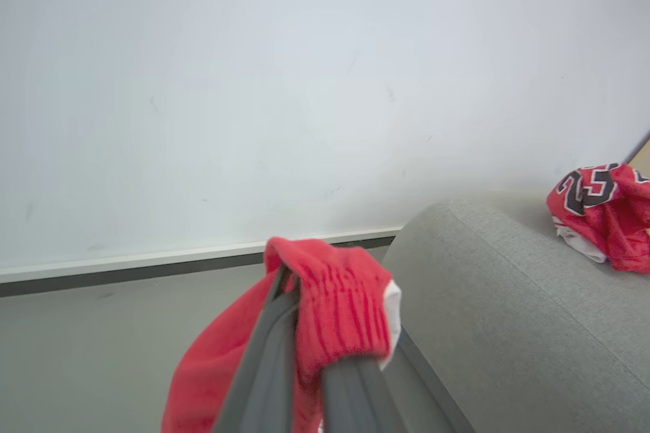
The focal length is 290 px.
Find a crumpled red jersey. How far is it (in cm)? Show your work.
Position in the image: (611, 217)
Endpoints: (602, 164), (617, 270)
Span in pixels = sqrt((617 - 602)^2 + (270 - 164)^2) = 107 px
Actual span: about 13.9 cm
Distance = focal length * actual span / span in pixels = 290 * 13.9 / 107 = 37.7 cm
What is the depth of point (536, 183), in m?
1.052
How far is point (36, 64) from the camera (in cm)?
35.6
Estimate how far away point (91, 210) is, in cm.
50.2
